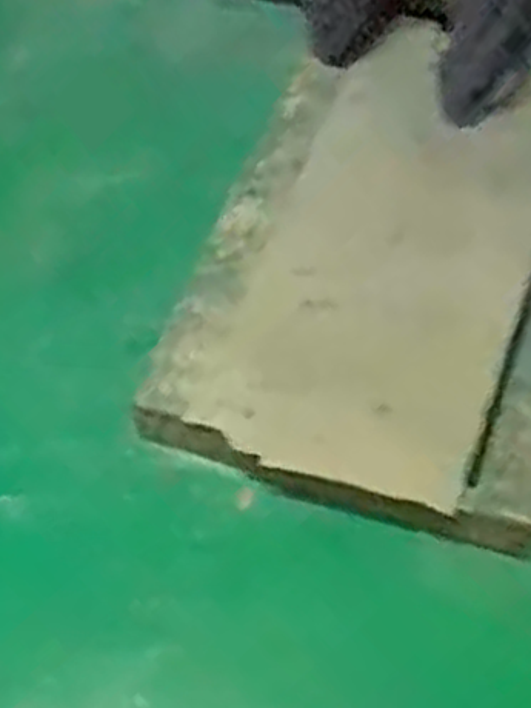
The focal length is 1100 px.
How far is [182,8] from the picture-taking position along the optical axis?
2340mm

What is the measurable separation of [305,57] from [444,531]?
1.036 m

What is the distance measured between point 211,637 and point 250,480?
26.3cm

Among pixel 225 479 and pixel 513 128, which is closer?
pixel 225 479

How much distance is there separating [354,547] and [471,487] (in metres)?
0.219

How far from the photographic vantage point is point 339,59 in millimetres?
2255

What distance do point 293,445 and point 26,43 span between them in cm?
112.1

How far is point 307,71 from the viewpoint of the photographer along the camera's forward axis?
222.4 centimetres

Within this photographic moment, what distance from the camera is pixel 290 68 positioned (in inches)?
87.76

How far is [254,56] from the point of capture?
222.9 centimetres

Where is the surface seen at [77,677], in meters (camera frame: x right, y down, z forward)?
(-0.292, 0.502, 1.646)

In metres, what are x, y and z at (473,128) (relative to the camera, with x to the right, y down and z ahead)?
(0.384, -0.407, 2.173)

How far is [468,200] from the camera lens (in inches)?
83.69

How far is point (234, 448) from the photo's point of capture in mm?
1719

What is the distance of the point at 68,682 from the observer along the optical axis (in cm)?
164.1

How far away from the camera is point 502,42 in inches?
84.63

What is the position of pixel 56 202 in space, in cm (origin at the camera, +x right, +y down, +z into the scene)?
(-39.7, -27.9, 213.3)

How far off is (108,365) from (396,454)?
2.233ft

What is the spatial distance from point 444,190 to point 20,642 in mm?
1145

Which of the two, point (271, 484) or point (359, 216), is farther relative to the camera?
point (359, 216)
